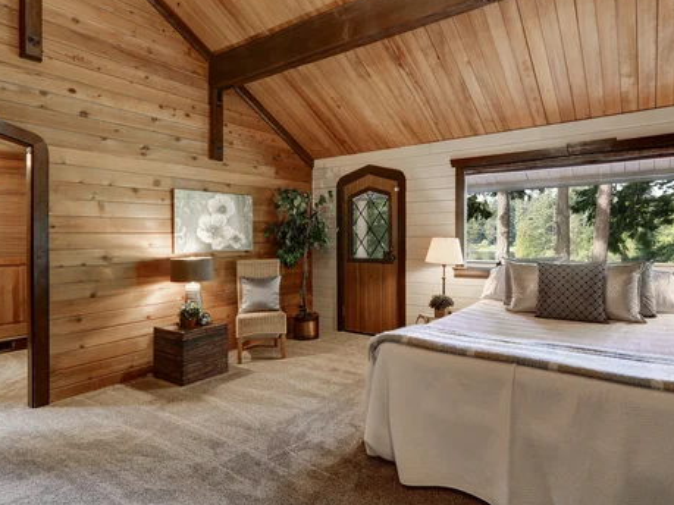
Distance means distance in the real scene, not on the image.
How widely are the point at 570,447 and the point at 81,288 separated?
3637 mm

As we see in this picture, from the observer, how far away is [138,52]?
392 centimetres

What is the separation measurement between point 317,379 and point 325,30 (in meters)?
2.95

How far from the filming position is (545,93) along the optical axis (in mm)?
3494

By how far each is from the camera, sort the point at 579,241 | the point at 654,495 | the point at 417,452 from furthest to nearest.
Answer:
the point at 579,241, the point at 417,452, the point at 654,495

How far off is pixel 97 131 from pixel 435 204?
3.31 metres

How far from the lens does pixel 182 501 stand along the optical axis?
6.88ft

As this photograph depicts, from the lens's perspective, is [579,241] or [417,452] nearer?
[417,452]

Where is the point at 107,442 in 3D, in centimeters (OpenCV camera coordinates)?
(-139, 117, 273)

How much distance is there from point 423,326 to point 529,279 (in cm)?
119

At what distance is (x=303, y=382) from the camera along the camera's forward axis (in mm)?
3624

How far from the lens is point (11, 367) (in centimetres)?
437

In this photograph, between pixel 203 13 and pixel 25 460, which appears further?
pixel 203 13

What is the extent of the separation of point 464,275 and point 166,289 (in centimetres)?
303

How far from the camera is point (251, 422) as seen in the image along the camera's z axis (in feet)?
9.56

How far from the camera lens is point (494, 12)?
295 cm

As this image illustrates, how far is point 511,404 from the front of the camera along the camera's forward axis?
71.5 inches

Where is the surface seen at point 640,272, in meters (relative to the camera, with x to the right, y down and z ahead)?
(2.27, 0.15, 2.88)

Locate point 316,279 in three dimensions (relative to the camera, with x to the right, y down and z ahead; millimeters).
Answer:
(-259, 367, 5758)

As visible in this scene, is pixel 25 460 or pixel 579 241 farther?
pixel 579 241

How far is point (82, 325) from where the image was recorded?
142 inches

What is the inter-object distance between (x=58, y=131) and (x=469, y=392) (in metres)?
3.56

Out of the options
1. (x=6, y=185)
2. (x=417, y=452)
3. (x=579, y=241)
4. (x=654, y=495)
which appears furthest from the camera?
(x=6, y=185)
